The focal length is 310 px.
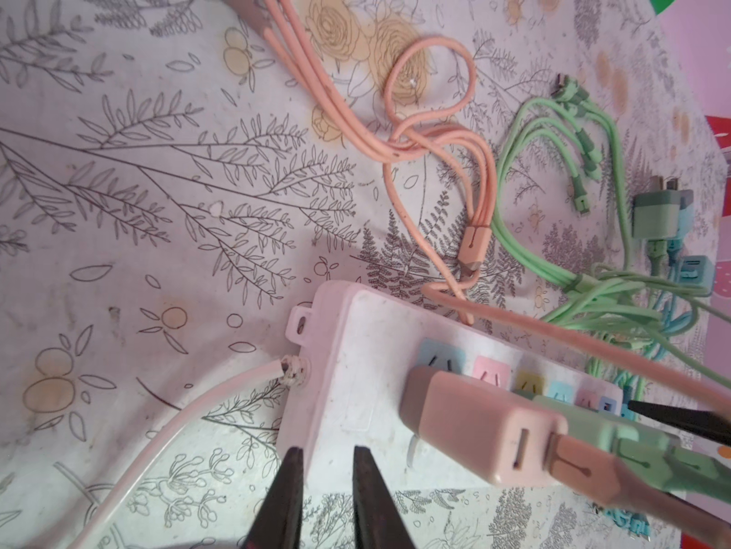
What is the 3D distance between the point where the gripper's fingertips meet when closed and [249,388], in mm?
43

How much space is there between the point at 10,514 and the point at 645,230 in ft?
1.67

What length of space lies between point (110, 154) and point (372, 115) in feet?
0.38

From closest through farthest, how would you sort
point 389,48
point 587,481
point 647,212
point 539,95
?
point 587,481 → point 389,48 → point 539,95 → point 647,212

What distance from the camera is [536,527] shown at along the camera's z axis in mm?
278

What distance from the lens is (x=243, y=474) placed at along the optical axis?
0.408ft

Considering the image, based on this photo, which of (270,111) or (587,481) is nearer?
(587,481)

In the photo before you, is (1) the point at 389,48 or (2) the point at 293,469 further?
(1) the point at 389,48

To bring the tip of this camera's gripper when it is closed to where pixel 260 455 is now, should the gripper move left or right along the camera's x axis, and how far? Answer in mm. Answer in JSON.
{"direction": "left", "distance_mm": 35}

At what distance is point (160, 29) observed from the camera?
0.343 feet

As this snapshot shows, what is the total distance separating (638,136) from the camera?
37.3cm

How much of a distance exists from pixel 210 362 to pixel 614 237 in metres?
0.40

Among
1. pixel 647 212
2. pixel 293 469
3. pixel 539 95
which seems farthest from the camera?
pixel 647 212

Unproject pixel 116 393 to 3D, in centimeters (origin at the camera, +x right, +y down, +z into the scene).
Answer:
(-8.8, 3.9, 9.7)

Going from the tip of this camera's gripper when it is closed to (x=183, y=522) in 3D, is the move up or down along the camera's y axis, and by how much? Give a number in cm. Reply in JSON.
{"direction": "down", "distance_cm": 3.7}

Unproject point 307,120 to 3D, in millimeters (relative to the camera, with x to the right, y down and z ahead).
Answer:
(-28, -65, 139)

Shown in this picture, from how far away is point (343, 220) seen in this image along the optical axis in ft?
0.50

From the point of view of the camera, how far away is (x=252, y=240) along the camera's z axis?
125 millimetres

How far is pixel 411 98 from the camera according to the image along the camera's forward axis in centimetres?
17.7

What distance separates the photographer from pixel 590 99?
29.6 cm

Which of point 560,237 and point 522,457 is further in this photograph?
point 560,237

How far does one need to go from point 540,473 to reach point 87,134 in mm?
187

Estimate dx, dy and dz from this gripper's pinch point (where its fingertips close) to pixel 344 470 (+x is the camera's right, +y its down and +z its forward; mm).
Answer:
(3, 18, 28)

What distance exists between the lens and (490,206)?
19.9 centimetres

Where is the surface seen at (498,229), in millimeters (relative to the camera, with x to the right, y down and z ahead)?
(78, -24, 196)

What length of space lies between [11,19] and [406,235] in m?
0.17

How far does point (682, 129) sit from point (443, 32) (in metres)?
0.45
